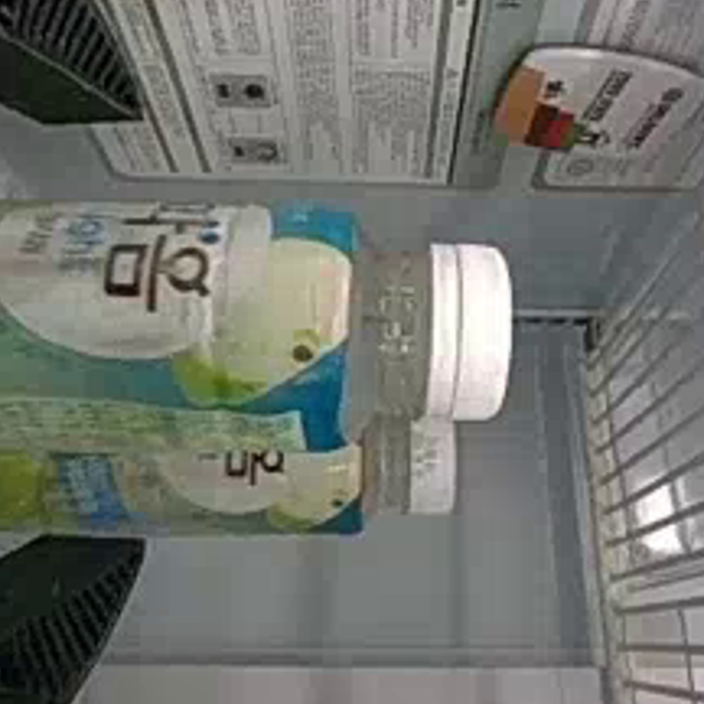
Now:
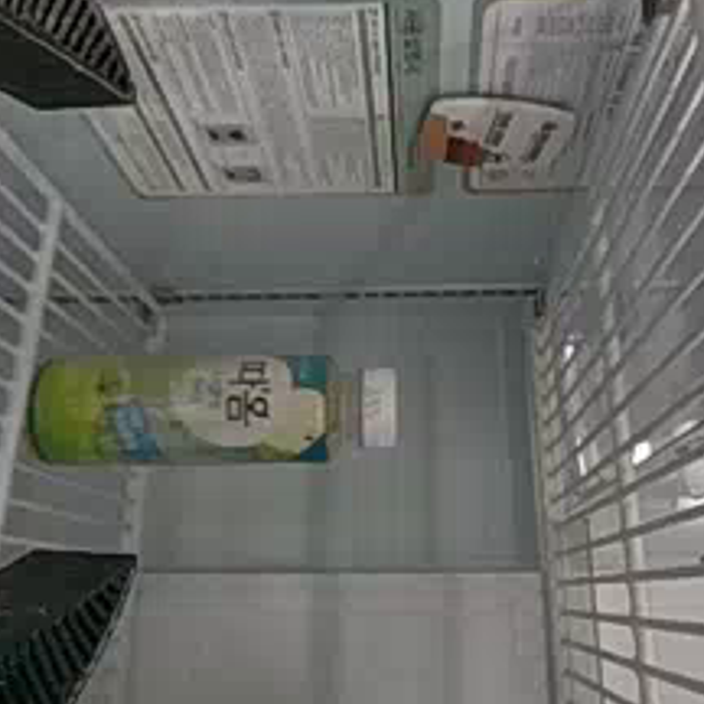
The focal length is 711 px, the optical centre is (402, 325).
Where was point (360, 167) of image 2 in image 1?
[409, 147]
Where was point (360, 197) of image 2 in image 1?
[401, 188]
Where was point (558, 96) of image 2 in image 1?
[692, 53]
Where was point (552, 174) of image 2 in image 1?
[651, 167]
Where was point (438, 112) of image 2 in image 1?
[533, 67]
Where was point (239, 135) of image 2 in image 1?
[257, 91]
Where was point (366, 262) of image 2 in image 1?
hidden
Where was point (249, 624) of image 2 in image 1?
out of view
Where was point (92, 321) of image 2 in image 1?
hidden
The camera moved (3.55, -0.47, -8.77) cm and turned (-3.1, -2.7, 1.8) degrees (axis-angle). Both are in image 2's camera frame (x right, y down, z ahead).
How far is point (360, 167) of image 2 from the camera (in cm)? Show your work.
In image 1: (409, 147)
Lens distortion: small
Without the rotation = (409, 147) rotated by (3.1, 2.7, -1.8) degrees = (437, 105)
Shift in x = 437 − 360 = 77 px
Pixels from centre = 437 − 402 = 35 px
Depth = (focal length × move right − pixels from centre × move ahead) ÷ shift = (711 × 3.55 − 35 × (-8.77)) ÷ 77 = (2524.05 − (-306.95)) ÷ 77 = 2831 ÷ 77 = 36.8 cm
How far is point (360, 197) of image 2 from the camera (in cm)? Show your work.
In image 1: (401, 188)
Lens distortion: small
Without the rotation = (401, 188) rotated by (3.1, 2.7, -1.8) degrees = (430, 147)
Shift in x = 430 − 360 = 70 px
Pixels from centre = 430 − 402 = 28 px
Depth = (focal length × move right − pixels from centre × move ahead) ÷ shift = (711 × 3.55 − 28 × (-8.77)) ÷ 70 = (2524.05 − (-245.56)) ÷ 70 = 2769.61 ÷ 70 = 39.6 cm
